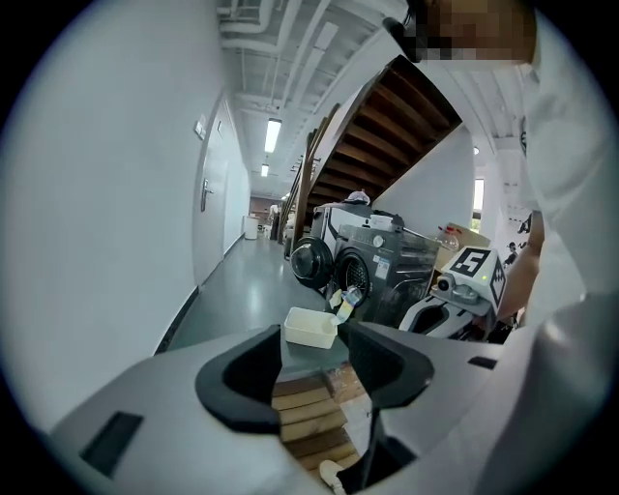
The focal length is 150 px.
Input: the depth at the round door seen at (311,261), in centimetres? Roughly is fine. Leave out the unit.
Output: 120
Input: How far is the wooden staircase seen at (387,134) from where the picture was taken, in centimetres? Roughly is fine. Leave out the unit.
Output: 148
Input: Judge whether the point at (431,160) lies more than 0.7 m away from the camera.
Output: Yes
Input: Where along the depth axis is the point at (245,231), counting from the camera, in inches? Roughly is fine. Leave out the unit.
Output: 173
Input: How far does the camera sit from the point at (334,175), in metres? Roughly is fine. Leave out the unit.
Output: 2.20
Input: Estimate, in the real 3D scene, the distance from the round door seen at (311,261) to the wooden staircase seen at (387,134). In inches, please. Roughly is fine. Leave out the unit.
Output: 74
